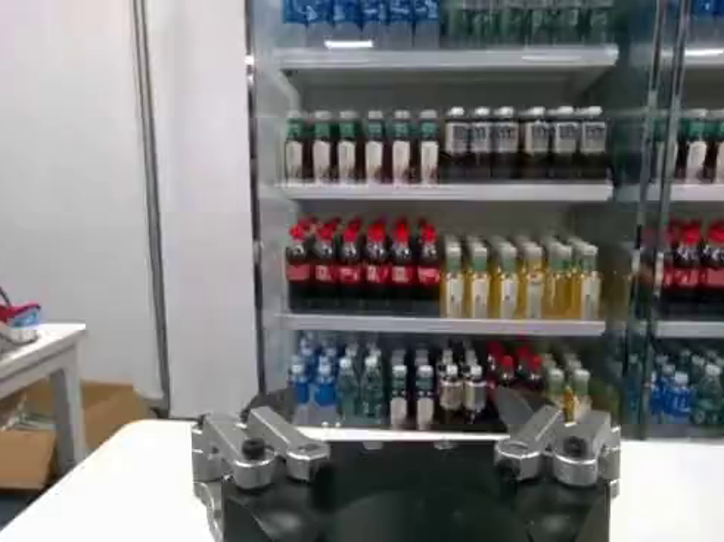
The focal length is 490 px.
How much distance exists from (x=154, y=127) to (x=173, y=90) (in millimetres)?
162

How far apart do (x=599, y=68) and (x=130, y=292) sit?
6.107ft

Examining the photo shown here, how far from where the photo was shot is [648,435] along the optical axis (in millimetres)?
1293

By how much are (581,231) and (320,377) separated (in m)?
0.89

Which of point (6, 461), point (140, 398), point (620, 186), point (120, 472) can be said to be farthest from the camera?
point (140, 398)

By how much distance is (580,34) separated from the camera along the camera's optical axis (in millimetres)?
1254

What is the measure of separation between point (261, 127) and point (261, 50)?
190 millimetres

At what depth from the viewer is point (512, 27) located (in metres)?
1.26

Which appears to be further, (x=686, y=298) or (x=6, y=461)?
(x=6, y=461)

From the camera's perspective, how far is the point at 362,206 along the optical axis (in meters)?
1.60

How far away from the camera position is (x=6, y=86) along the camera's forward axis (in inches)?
76.40

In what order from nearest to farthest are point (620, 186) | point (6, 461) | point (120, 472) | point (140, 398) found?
point (120, 472) < point (620, 186) < point (6, 461) < point (140, 398)

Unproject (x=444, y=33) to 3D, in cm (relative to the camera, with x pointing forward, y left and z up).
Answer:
(128.5, -21.9, 62.9)

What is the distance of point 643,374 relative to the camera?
1204 mm

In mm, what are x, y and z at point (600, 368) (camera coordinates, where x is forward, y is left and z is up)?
(1318, -657, -270)

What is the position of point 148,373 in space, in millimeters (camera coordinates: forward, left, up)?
(2075, 910, -437)

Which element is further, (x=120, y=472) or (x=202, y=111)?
(x=202, y=111)

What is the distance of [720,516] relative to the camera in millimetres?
433

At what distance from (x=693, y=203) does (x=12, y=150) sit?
249.7cm

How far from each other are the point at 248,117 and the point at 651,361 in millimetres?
1173

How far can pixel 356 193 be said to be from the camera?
130.1cm

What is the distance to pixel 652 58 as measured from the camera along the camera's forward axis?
1.09 m

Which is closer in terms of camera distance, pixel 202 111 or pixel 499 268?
pixel 499 268
